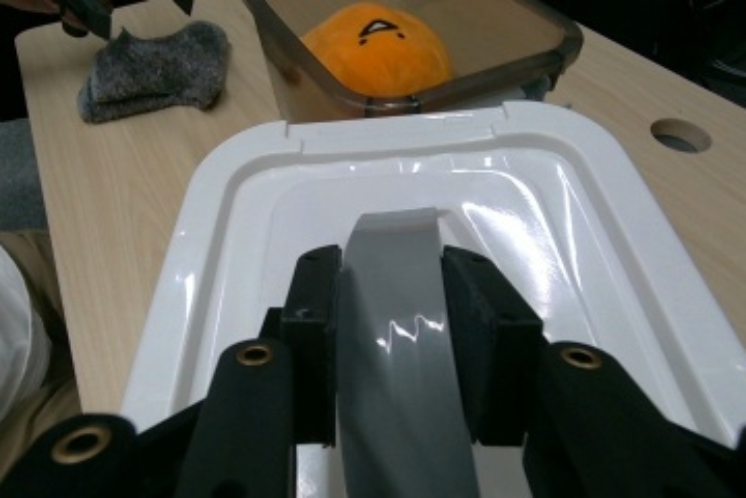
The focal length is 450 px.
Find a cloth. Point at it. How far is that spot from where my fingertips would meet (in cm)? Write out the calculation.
Where the fingertips would meet: pixel (381, 275), depth ≈ 11.2 cm
Cloth: pixel (158, 73), depth ≈ 43.7 cm
Forward = object depth - fingertip depth = 43.7 - 11.2 = 32.5 cm
Right of the fingertips ≈ -19.2 cm
Down from the fingertips ≈ -17.8 cm
Distance = √(forward² + right² + down²) = √(32.5² + (-19.2)² + (-17.8)²) = 41.7 cm
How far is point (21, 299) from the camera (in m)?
0.397
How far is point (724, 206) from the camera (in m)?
0.348
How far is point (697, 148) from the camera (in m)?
0.414
